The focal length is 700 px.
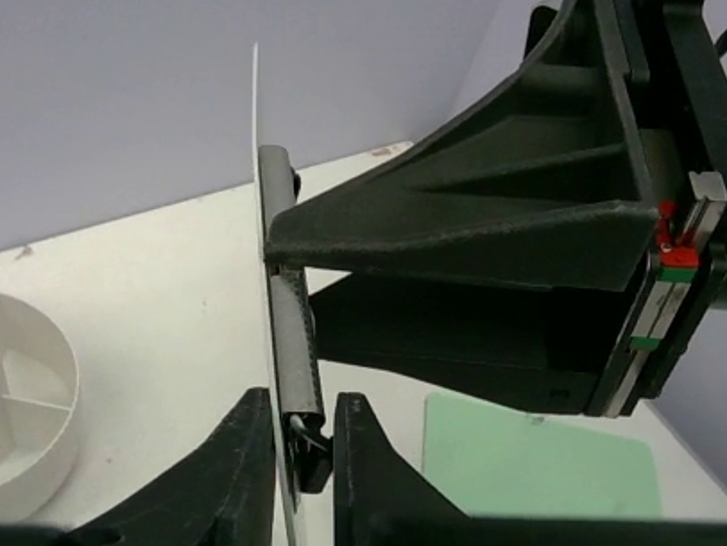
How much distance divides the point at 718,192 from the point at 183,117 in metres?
0.521

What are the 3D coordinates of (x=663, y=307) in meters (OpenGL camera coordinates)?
(0.065, -0.008, -0.153)

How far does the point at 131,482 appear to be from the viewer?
48.3 centimetres

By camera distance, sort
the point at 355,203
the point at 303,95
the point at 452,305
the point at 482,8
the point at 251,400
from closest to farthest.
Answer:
the point at 251,400, the point at 355,203, the point at 452,305, the point at 303,95, the point at 482,8

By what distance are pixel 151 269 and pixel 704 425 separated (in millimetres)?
542

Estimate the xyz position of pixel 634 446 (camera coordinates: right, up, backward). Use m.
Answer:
(0.247, -0.159, -0.635)

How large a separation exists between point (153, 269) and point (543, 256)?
1.684 feet

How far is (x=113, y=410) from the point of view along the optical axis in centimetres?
51.4

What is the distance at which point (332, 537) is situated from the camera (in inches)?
19.63

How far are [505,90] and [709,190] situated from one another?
5.7 centimetres

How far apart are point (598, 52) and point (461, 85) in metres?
0.659

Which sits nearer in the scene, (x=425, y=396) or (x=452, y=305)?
(x=452, y=305)

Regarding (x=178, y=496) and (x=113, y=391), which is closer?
(x=178, y=496)

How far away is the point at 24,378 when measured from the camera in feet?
1.461

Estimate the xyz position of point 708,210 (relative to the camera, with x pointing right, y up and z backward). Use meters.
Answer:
(0.067, 0.012, -0.140)

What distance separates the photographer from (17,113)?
0.497m

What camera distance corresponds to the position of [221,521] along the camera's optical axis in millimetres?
77

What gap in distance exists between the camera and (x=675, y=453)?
645 millimetres

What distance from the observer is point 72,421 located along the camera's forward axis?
413mm

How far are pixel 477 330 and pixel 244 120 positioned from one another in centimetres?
50.9

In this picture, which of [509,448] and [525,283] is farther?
[509,448]

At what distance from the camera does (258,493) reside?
10.2cm

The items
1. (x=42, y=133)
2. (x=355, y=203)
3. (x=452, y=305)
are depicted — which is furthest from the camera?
(x=42, y=133)
